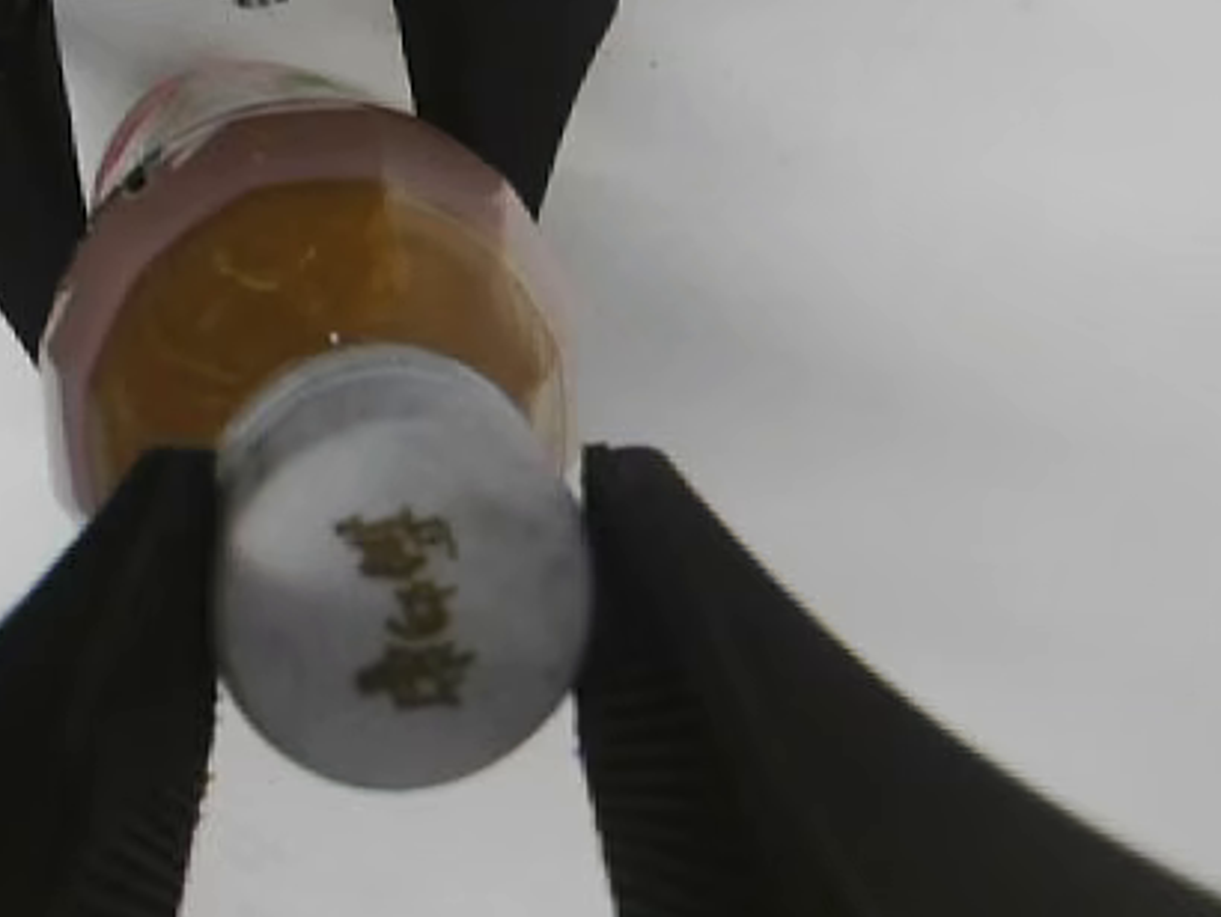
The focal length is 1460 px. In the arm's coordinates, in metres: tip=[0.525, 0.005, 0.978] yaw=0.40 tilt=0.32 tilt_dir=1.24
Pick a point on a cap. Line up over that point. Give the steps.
Cap: at (406, 608)
Where the gripper would land: (403, 558)
Error right in the image ~ -0.004 m
Error up in the image ~ 0.003 m
Image right, in the arm's axes = (cos(yaw), sin(yaw)) = (cos(0.40), sin(0.40)) = (0.921, 0.389)
Image up, in the arm's axes = (-sin(yaw), cos(yaw)) = (-0.389, 0.921)
Move = error right * image right + error up * image up = -0.004 * (0.921, 0.389) + 0.003 * (-0.389, 0.921) = (-0.005, 0.001) m
New position = tip + move = (0.525, 0.005) + (-0.005, 0.001) = (0.520, 0.006) m
Distance to move = sqrt((-0.005)**2 + 0.001**2) = 0.005 m
Lined up before moving (within 0.02 m)? 0.005 < 0.02, so yes
